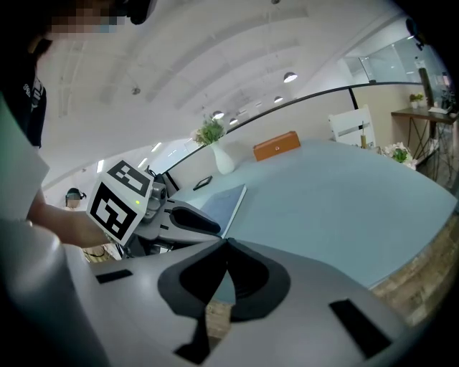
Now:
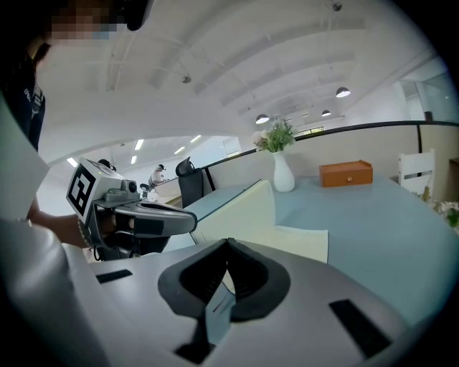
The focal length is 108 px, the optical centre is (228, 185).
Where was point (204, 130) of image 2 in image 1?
[163, 137]
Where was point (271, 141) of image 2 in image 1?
[204, 135]
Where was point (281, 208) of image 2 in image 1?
[220, 185]
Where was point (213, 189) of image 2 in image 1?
[177, 189]
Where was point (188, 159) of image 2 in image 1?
[148, 168]
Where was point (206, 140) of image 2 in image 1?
[168, 146]
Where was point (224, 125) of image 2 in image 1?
[181, 128]
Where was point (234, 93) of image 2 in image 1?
[186, 95]
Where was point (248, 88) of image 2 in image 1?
[199, 88]
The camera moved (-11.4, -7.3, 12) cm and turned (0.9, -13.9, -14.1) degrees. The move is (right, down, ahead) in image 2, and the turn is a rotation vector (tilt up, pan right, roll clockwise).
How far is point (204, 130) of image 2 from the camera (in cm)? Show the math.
In image 1: (163, 137)
Lens distortion: too large to triangulate
Depth by eye ~ 310.8 cm
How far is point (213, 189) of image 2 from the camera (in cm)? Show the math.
In image 1: (177, 189)
Lens distortion: small
Corrected for the turn = (177, 189) rotated by (-0.9, 13.9, 14.1) degrees = (206, 182)
Disparity in x = 206 - 213 = -7 px, too small to triangulate
Depth by eye ~ 110.9 cm
